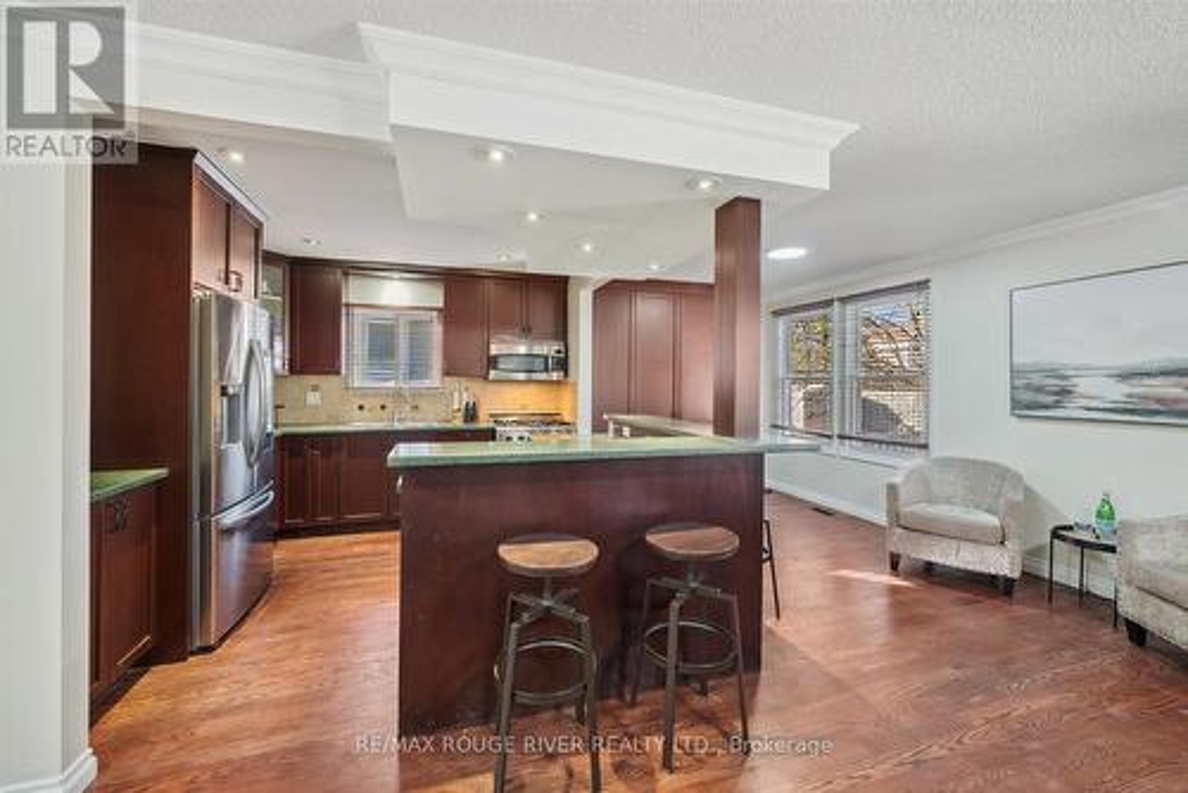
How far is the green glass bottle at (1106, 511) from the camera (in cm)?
323.5
